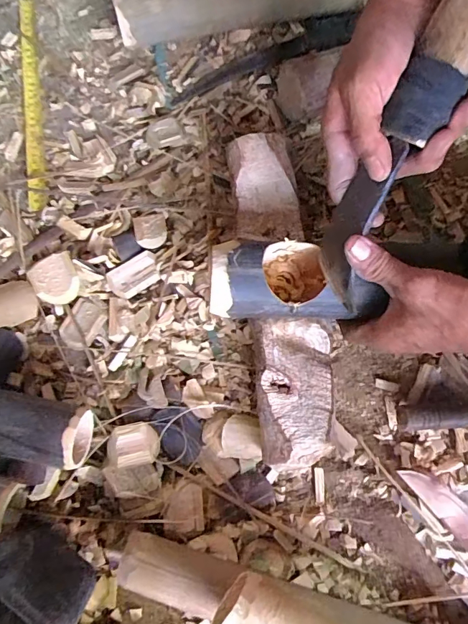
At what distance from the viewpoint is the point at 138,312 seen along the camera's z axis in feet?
1.511

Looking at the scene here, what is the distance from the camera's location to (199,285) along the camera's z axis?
462 millimetres

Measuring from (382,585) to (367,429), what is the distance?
147 mm

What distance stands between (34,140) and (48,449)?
1.187ft

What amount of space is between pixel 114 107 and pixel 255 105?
0.171 metres

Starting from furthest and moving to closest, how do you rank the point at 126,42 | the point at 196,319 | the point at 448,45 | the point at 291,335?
the point at 126,42, the point at 196,319, the point at 291,335, the point at 448,45

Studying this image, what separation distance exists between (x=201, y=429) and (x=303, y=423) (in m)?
0.113

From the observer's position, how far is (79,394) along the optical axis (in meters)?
0.449

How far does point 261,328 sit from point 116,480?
0.677ft

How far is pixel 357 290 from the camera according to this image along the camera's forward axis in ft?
1.201

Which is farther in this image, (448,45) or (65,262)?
(65,262)

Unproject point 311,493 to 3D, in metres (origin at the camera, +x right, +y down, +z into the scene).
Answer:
(0.079, 0.183, 0.432)

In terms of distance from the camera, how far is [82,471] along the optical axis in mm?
421

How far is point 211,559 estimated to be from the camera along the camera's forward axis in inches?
15.25

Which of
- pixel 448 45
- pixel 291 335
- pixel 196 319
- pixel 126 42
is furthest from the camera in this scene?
pixel 126 42

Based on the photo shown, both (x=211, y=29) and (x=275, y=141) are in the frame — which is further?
(x=211, y=29)

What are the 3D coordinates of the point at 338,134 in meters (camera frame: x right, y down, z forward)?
(0.082, -0.139, 0.335)

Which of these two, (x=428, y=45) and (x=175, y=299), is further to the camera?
(x=175, y=299)

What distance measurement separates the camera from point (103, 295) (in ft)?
1.550

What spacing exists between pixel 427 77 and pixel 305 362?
0.246 m

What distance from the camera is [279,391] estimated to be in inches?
15.52

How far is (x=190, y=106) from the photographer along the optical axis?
1.709 ft

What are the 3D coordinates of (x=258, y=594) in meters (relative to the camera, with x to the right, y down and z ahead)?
(0.019, 0.213, 0.323)
